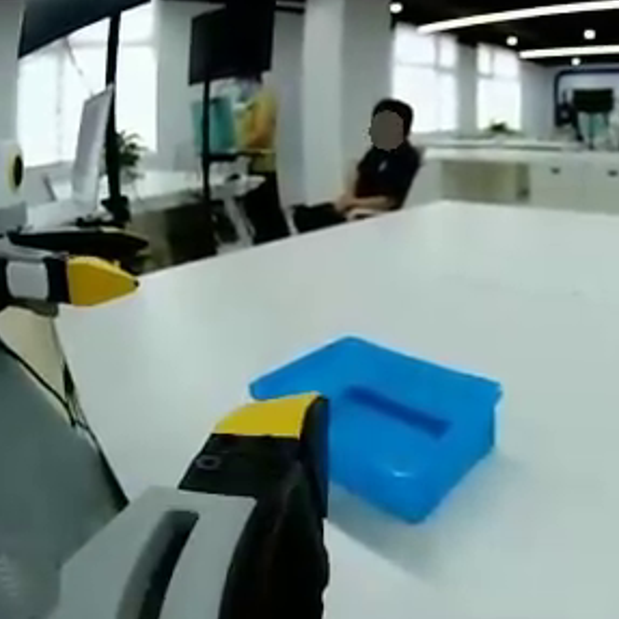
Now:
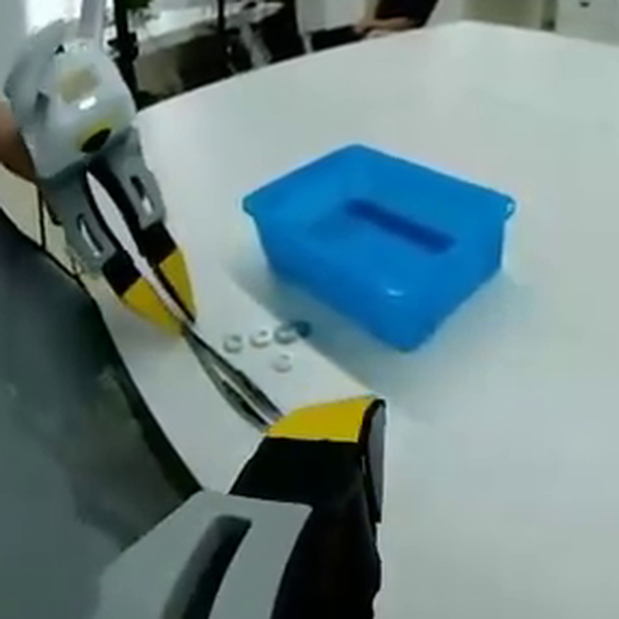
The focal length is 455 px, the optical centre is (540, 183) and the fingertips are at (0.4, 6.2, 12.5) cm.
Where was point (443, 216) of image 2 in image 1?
[437, 403]
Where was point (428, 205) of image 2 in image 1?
[422, 393]
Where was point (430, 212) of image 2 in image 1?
[424, 399]
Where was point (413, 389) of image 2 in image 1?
[422, 556]
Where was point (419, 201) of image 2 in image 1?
[414, 390]
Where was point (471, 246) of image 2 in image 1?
[465, 429]
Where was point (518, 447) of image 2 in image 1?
[524, 598]
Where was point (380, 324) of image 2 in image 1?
[388, 500]
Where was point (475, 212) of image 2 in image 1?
[466, 398]
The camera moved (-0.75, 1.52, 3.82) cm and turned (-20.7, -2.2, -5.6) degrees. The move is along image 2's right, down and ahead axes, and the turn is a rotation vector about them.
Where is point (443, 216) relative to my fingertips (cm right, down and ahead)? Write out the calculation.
Match in image 1: (437, 403)
Lens distortion: too large to triangulate
Estimated depth ≈ 33.6 cm
Right of the camera ≈ -7.3 cm
Down from the camera ≈ 2.5 cm
From the fingertips = (right, down, depth) - fingertips = (-7.3, 2.5, 33.6) - (0.4, 6.2, 12.5) = (-7.7, -3.7, 21.1) cm
If I closed now, would that point be between the fingertips? no
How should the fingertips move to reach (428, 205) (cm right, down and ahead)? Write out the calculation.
Match in image 1: (422, 393)
Lens distortion: too large to triangulate
Estimated depth ≈ 33.9 cm
Right of the camera ≈ -8.6 cm
Down from the camera ≈ 1.7 cm
From the fingertips = (right, down, depth) - fingertips = (-8.6, 1.7, 33.9) - (0.4, 6.2, 12.5) = (-9.0, -4.5, 21.4) cm
If I closed now, would that point be between the fingertips? no
